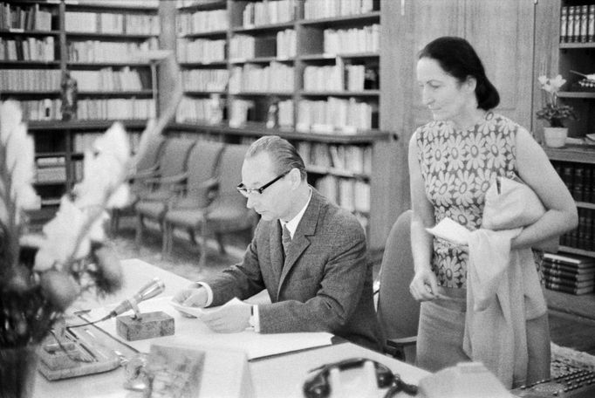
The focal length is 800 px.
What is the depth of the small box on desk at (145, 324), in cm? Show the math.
Edge pixels: (116, 330), (174, 321)
True size ≈ 15.9 cm
Size in pixels = √((174 - 116)² + (330 - 321)²) = 59 px
Depth = focal length × true size / size in pixels = 800 × 15.9 / 59 = 215.6 cm
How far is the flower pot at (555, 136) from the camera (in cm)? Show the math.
Edge pixels: (543, 137), (567, 137)
True size ≈ 15.4 cm
Size in pixels = 567 - 543 = 24 px
Depth = focal length × true size / size in pixels = 800 × 15.4 / 24 = 513.3 cm
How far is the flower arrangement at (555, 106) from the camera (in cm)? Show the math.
Edge pixels: (556, 75), (556, 127)
True size ≈ 33.2 cm
Size in pixels = 127 - 75 = 52 px
Depth = focal length × true size / size in pixels = 800 × 33.2 / 52 = 510.8 cm
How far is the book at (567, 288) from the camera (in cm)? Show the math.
Edge pixels: (546, 288), (594, 288)
True size ≈ 32.7 cm
Size in pixels = 594 - 546 = 48 px
Depth = focal length × true size / size in pixels = 800 × 32.7 / 48 = 545.0 cm
